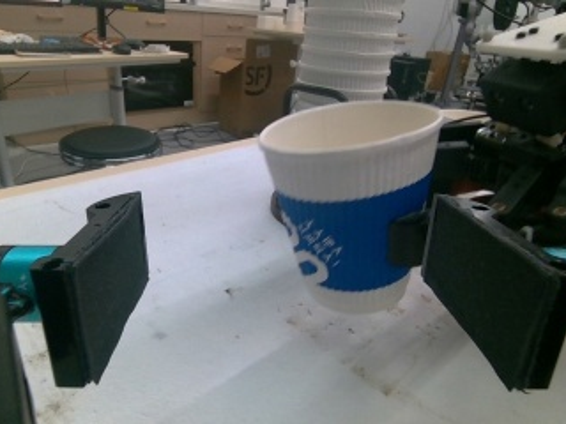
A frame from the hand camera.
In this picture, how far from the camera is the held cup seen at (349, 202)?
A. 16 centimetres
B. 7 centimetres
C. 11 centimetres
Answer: A
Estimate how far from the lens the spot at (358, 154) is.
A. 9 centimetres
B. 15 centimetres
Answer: B
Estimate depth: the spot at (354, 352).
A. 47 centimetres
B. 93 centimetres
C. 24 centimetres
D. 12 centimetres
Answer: C
